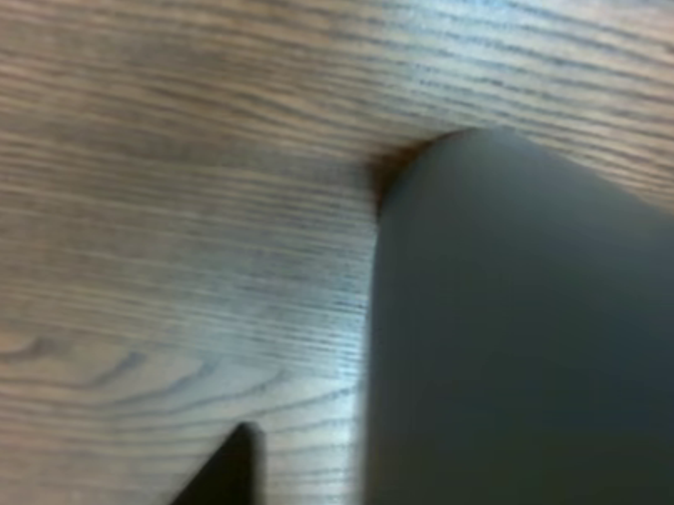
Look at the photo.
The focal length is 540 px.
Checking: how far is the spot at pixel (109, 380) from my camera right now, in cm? roughly 22.8 centimeters
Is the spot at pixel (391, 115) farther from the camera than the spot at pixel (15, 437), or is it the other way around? the spot at pixel (15, 437)
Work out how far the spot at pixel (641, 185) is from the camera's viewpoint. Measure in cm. roughly 19.1 centimeters
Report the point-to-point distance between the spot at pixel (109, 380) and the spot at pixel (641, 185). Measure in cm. roughly 22.1 centimeters
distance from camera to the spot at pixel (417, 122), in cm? roughly 18.4 centimeters
